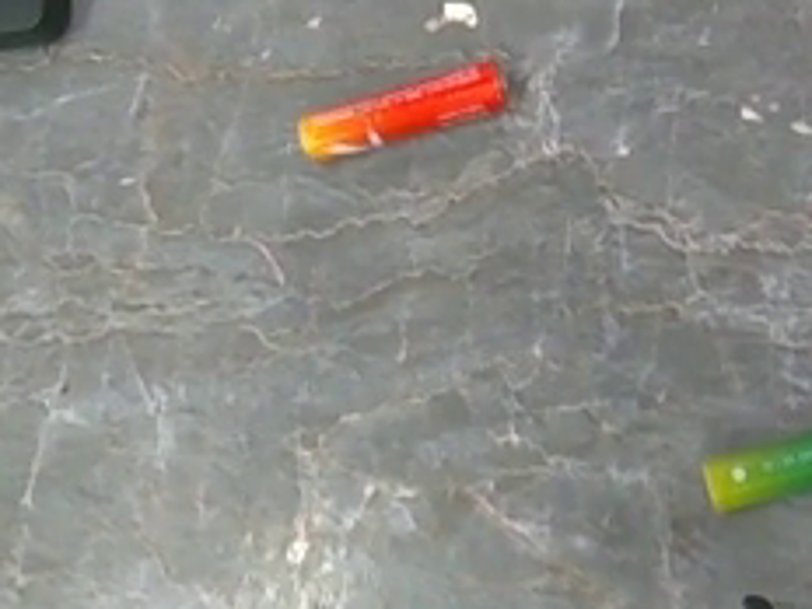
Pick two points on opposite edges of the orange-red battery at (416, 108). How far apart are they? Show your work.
Physical size ≈ 4.2 cm
Edge pixels: (303, 140), (502, 84)
Size in pixels = sqrt((502 - 303)^2 + (140 - 84)^2) = 207 px
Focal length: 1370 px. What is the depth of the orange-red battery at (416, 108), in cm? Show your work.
Depth = focal length * physical size / size in pixels = 1370 * 4.2 / 207 = 27.8 cm
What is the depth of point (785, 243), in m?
0.262
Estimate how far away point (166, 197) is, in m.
0.300
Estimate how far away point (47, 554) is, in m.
0.297
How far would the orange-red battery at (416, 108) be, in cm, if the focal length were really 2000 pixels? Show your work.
Depth = focal length * physical size / size in pixels = 2000 * 4.2 / 207 = 40.6 cm
